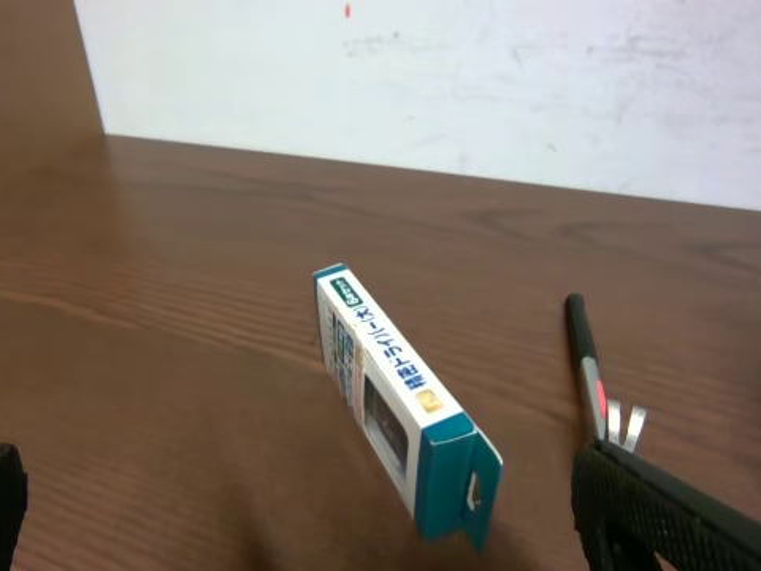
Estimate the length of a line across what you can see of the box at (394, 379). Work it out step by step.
Actual size ≈ 15.8 cm
Edge pixels: (330, 266), (484, 538)
Size in pixels = √((484 - 330)² + (538 - 266)²) = 313 px
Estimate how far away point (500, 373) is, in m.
0.341
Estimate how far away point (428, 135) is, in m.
0.587
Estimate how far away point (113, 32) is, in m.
0.639
